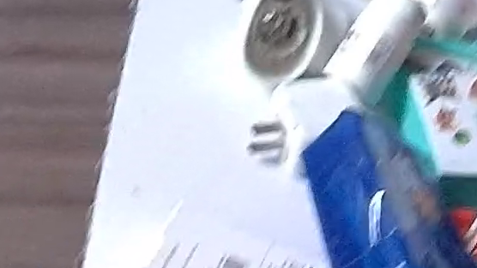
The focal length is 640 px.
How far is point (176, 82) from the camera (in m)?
0.335
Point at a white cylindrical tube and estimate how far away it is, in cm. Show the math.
Pixel: (377, 44)
Edge pixels: (351, 26), (404, 61)
Apparent size = √((404 − 351)² + (61 − 26)²) = 64 px
Actual size ≈ 3.1 cm
Distance from the camera = focal length × actual size / apparent size = 640 × 3.1 / 64 = 31.0 cm
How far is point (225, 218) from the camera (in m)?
0.280
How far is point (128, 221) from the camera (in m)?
0.273
